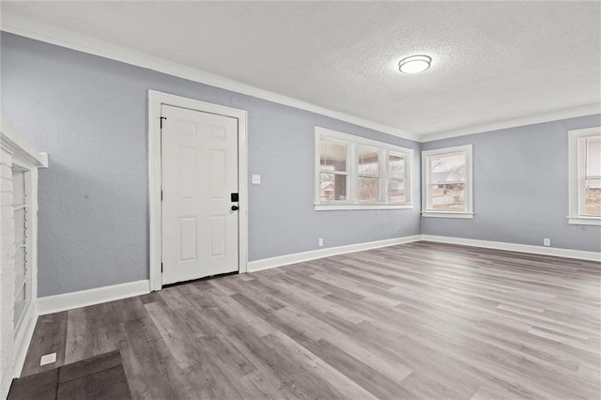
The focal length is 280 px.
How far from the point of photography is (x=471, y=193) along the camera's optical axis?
19.7 ft

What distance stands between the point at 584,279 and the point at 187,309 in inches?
181

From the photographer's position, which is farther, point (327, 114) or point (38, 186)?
point (327, 114)

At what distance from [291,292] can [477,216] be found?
491 cm

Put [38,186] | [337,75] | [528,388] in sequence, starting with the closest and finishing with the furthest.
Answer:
[528,388], [38,186], [337,75]

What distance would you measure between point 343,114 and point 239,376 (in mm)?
4519

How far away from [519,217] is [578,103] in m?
2.10

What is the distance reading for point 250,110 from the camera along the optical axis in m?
3.87

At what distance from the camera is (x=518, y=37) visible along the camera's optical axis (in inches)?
104

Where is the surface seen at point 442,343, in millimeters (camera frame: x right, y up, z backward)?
(970, -977, -1890)

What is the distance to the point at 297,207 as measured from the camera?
14.4 ft

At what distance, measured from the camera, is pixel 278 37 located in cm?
268

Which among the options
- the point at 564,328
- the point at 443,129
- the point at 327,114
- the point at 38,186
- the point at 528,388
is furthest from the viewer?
the point at 443,129

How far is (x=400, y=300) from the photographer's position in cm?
267

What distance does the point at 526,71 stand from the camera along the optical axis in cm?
337

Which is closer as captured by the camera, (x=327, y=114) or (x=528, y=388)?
(x=528, y=388)

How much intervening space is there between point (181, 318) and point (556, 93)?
5654mm

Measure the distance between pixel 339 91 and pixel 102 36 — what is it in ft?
9.28

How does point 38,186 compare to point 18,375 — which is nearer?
point 18,375

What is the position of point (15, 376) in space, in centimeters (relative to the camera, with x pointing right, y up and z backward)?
(-157, -98, -153)

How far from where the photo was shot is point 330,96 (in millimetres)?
4227

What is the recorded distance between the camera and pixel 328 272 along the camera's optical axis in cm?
373

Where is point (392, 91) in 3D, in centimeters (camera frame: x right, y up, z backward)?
(134, 159, -405)
